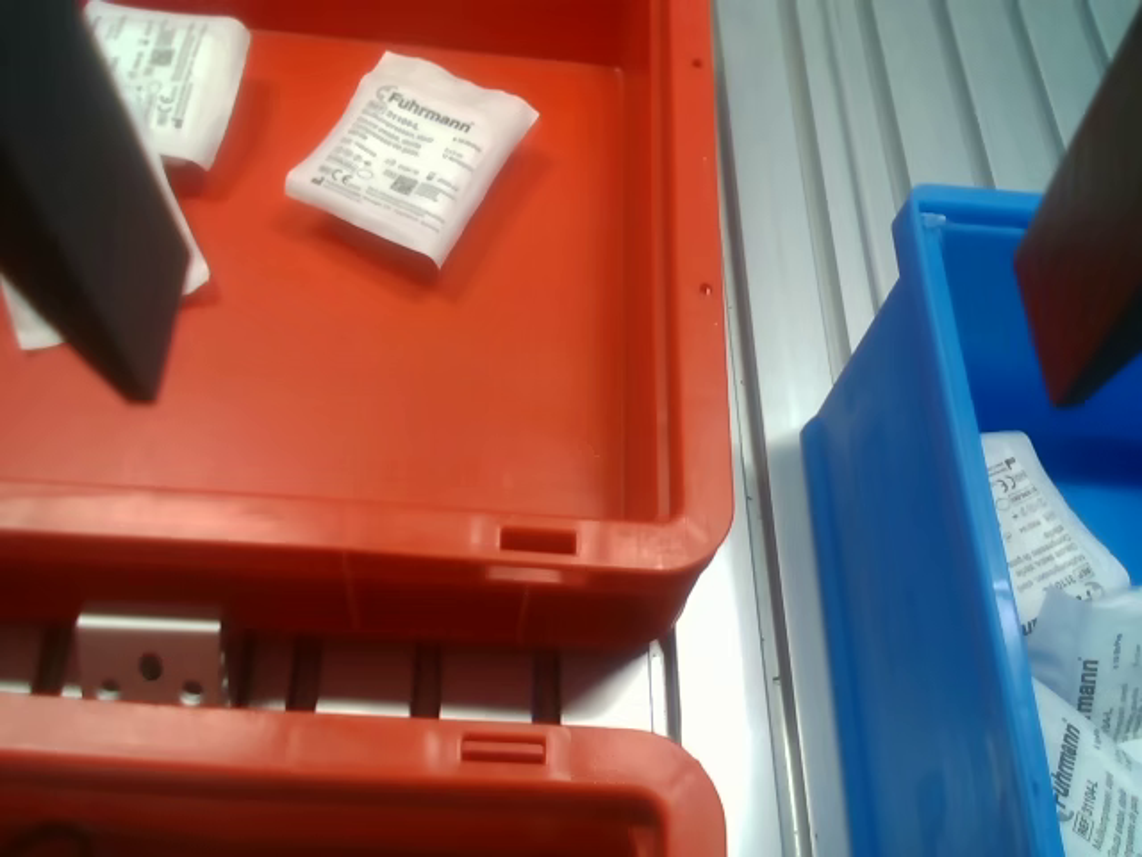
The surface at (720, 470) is 3.2 inches above the table.
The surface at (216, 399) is 0.0 inches above the table.
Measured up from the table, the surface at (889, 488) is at 2.8 inches.
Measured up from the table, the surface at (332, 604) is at 1.5 inches.
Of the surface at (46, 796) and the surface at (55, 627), the surface at (46, 796) is higher.
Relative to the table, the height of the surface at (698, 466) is 3.2 inches.
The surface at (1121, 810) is 2.5 inches above the table.
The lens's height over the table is 14.1 inches.
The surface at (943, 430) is 4.6 inches above the table.
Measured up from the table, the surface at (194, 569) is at 2.4 inches.
